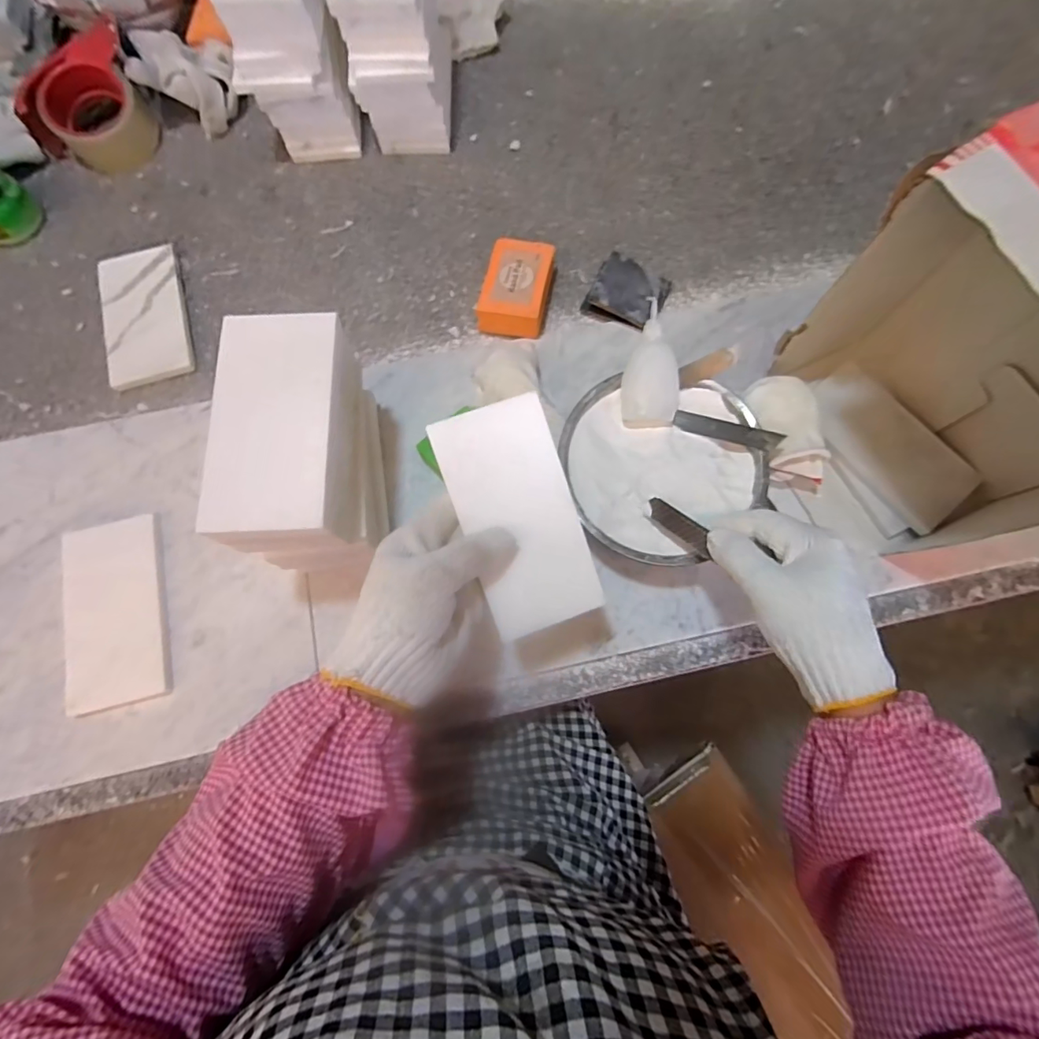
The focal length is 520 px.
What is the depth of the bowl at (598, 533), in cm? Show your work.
Edge pixels: (559, 459), (770, 459)
Physical span ≈ 17.5 cm
Span in the image = 770 - 559 = 211 px
Distance from the camera = focal length * physical span / span in the image = 520 * 17.5 / 211 = 43.1 cm
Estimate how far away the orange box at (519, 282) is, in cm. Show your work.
Edge pixels: (524, 240), (505, 336)
Physical span ≈ 9.4 cm
Span in the image = sqrt((524 - 505)^2 + (336 - 240)^2) = 98 px
Distance from the camera = focal length * physical span / span in the image = 520 * 9.4 / 98 = 49.9 cm
